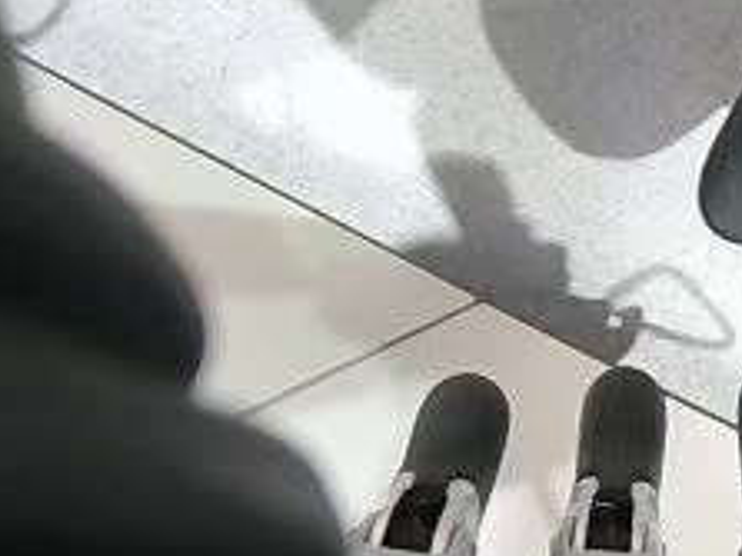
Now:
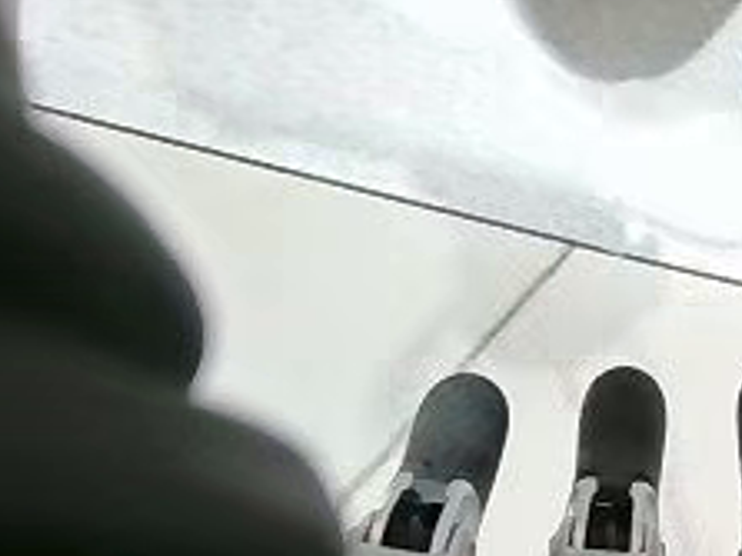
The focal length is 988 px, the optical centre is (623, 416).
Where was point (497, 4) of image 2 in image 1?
[468, 53]
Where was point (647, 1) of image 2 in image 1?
[618, 84]
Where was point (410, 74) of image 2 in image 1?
[364, 94]
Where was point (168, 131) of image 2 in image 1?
[98, 86]
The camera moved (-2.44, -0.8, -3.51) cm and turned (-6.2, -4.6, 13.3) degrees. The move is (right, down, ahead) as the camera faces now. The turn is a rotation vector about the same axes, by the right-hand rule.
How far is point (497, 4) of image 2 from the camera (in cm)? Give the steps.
Same point in image 1: (468, 53)
Lens distortion: small
With the camera's turn undone = (468, 53) rotated by (6.2, 4.6, -13.3) degrees = (449, -29)
Disparity in x = 449 − 497 = -48 px
Pixels from centre = 449 − 623 = -174 px
Depth = (focal length × move right − pixels from centre × move ahead) ÷ disparity = (988 × (-2.44) − (-174) × (-3.51)) ÷ (-48) = (-2410.72 − 610.74) ÷ (-48) = -3021.46 ÷ (-48) = 62.9 cm
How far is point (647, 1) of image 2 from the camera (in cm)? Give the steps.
Same point in image 1: (618, 84)
Lens distortion: small
With the camera's turn undone = (618, 84) rotated by (6.2, 4.6, -13.3) degrees = (606, -38)
Disparity in x = 606 − 647 = -41 px
Pixels from centre = 606 − 623 = -17 px
Depth = (focal length × move right − pixels from centre × move ahead) ÷ disparity = (988 × (-2.44) − (-17) × (-3.51)) ÷ (-41) = (-2410.72 − 59.67) ÷ (-41) = -2470.39 ÷ (-41) = 60.3 cm
